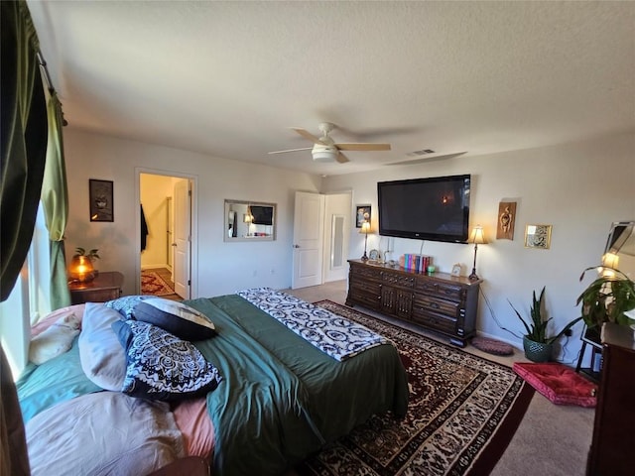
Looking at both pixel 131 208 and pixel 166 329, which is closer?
pixel 166 329

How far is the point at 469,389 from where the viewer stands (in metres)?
2.44

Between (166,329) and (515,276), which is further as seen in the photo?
(515,276)

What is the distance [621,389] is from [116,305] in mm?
3227

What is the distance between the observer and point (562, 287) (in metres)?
3.05

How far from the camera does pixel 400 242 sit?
4547mm

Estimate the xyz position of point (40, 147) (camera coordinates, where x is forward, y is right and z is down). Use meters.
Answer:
(1.14, -1.16, -0.38)

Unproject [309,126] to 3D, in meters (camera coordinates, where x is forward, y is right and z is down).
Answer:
(2.73, -0.08, -1.12)

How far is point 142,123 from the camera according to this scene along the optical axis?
2.91 metres

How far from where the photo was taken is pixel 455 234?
3.72 metres

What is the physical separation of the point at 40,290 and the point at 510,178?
5.10 m

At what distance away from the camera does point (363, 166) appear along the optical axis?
182 inches

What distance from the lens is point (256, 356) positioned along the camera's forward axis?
1710 mm

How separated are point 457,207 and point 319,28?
3017 mm

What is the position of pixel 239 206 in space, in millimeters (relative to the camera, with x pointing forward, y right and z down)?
(4777, -1366, -548)

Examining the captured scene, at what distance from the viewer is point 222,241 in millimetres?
4637

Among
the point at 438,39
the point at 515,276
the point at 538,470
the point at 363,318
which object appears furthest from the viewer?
the point at 363,318

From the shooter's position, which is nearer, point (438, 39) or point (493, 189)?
point (438, 39)

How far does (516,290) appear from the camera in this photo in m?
3.38

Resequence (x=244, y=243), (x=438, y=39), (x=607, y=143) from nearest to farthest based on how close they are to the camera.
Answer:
1. (x=438, y=39)
2. (x=607, y=143)
3. (x=244, y=243)

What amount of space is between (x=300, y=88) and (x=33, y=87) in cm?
143

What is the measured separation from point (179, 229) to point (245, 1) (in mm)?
4258

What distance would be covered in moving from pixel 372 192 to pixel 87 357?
4404mm
